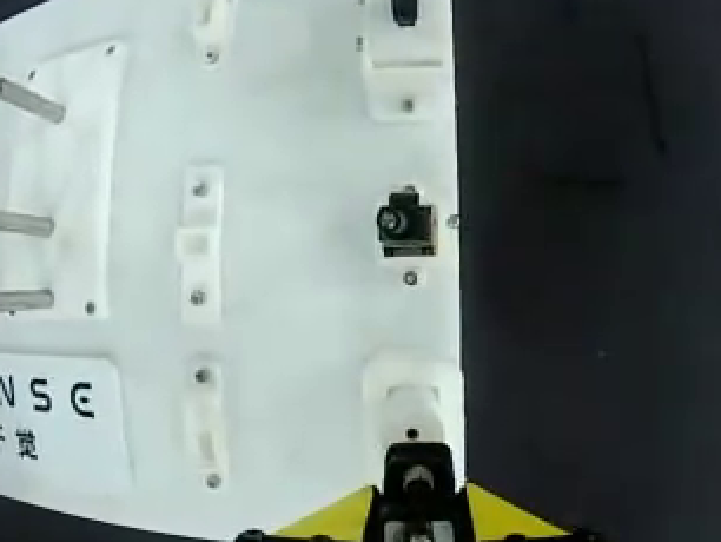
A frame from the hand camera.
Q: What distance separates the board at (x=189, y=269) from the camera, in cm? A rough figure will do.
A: 18 centimeters
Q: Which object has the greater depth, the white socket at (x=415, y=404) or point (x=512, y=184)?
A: point (x=512, y=184)
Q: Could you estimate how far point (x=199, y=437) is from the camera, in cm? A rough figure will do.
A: 18 centimeters
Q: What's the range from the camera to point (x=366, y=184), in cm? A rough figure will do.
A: 18 centimeters
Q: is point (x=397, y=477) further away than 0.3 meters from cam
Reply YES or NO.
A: NO
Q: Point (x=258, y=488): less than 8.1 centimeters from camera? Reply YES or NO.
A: NO
